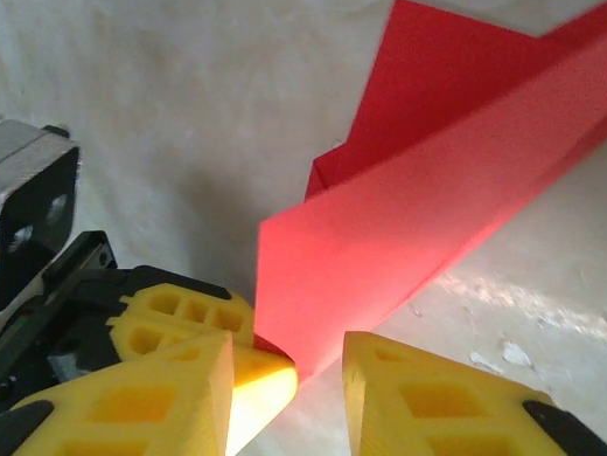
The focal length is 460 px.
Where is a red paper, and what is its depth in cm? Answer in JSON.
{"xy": [419, 195], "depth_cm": 12.0}
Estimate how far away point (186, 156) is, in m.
0.21
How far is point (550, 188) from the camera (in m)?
0.12
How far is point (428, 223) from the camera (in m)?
0.12
